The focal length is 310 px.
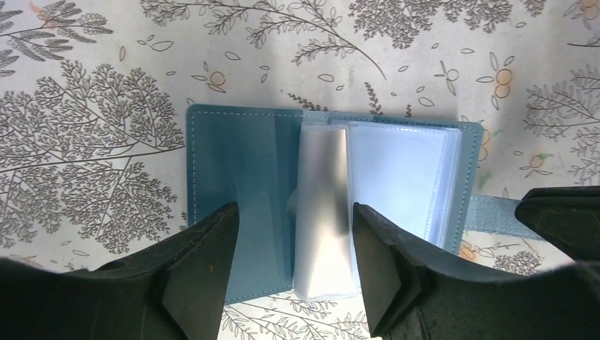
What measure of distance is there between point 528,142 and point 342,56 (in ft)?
0.417

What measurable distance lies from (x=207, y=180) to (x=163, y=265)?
2.88 inches

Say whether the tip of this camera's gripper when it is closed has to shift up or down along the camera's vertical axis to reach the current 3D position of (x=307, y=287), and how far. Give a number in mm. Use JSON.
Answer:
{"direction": "down", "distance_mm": 43}

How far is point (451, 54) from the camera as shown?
17.0 centimetres

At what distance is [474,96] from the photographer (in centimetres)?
17.6

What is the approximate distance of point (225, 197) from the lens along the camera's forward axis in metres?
0.147

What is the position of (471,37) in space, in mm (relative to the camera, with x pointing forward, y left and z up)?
(168, -95, 76)

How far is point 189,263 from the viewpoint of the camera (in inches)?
3.25

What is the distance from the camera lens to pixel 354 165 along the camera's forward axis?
16.1 cm

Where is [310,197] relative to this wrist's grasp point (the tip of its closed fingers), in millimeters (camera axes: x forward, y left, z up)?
(5, -7, 6)

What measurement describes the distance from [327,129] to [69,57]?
0.137 meters

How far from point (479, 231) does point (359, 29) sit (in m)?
0.135

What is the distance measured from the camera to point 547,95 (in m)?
0.179

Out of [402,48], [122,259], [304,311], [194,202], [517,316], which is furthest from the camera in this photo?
[304,311]

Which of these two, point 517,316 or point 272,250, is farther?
point 272,250

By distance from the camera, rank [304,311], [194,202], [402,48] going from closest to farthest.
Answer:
[194,202] < [402,48] < [304,311]

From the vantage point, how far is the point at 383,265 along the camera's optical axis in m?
0.097

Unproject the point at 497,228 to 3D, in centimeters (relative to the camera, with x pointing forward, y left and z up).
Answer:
(18.1, -11.8, -3.3)

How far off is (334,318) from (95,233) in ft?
0.515

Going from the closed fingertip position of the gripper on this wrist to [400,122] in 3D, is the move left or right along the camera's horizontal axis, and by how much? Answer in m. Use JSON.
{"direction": "right", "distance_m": 0.057}

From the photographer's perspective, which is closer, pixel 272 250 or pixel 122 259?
pixel 122 259

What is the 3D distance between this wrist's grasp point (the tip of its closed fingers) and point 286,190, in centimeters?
1.4

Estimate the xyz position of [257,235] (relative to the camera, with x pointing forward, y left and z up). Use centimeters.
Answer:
(15.8, 2.3, -3.2)

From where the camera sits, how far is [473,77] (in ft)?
0.569

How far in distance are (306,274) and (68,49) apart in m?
0.169

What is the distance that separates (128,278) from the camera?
0.056 m

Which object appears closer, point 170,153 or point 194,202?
point 194,202
